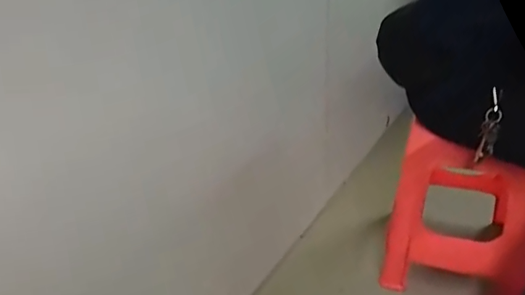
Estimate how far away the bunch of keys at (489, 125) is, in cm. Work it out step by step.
Opposite edges: (496, 87), (477, 163)
Actual size ≈ 15.0 cm
Size in the image = √((496 − 477)² + (163 − 87)²) = 78 px
Focal length ≈ 480 px
Depth = focal length × actual size ÷ size in the image = 480 × 15.0 ÷ 78 = 92.3 cm
